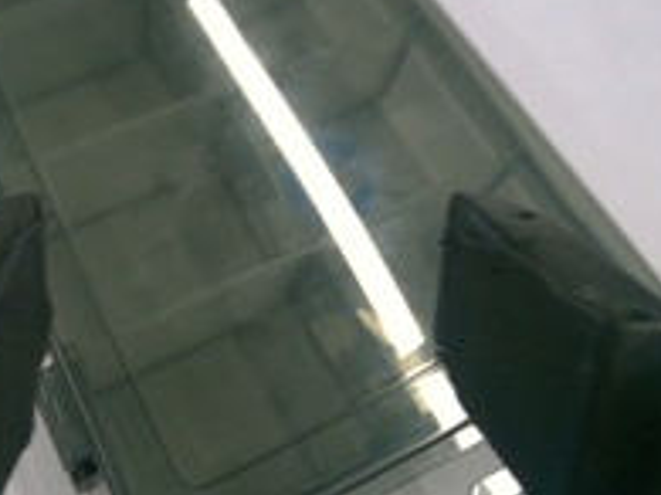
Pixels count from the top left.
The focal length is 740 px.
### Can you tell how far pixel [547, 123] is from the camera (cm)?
26.2 cm from the camera.

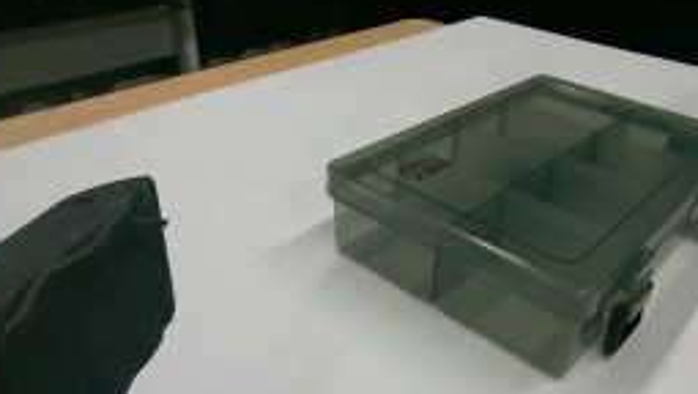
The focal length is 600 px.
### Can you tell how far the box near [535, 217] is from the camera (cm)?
25.5 cm from the camera.

